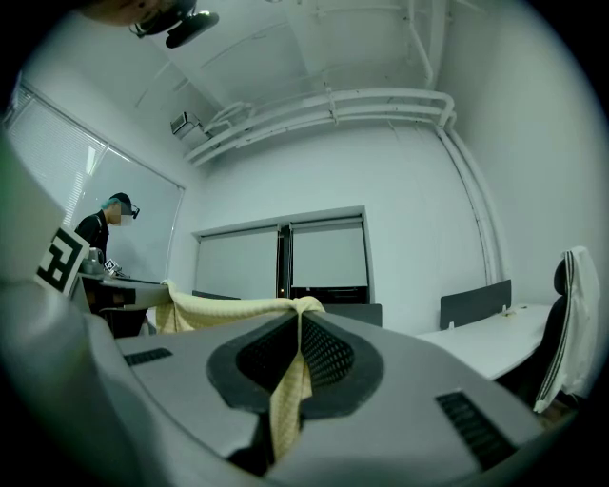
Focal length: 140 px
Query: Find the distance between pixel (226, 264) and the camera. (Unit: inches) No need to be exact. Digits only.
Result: 61
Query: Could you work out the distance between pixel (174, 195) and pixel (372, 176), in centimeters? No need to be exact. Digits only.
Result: 240
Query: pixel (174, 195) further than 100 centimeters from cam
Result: Yes
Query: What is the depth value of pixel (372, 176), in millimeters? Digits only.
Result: 1169
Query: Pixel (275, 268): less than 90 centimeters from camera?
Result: No
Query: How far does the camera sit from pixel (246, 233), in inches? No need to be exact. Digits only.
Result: 62
